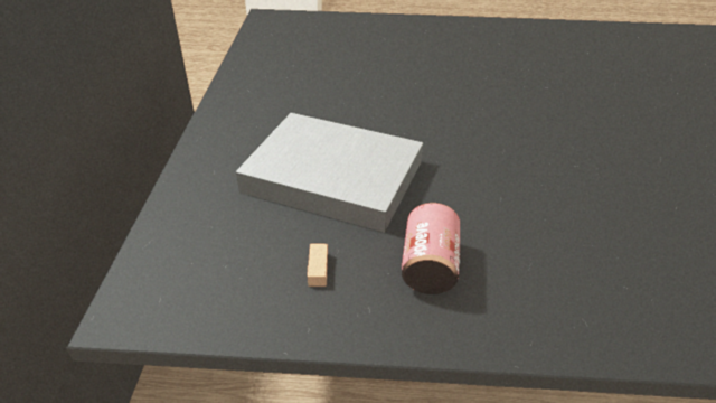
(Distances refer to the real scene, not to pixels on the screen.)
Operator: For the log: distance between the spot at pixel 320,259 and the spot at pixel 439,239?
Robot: 166 mm
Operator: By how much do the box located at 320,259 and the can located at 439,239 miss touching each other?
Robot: 101 mm
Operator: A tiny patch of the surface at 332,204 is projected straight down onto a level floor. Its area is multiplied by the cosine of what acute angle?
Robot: 89 degrees
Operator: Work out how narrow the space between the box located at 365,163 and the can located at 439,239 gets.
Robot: 35 mm
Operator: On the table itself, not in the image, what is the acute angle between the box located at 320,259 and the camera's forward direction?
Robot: 0 degrees
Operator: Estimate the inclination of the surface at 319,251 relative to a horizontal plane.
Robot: 0 degrees
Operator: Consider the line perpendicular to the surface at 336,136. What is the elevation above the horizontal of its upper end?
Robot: 90 degrees
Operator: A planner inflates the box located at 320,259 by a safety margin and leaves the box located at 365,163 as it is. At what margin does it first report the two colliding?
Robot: 73 mm
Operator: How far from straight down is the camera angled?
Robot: 50 degrees
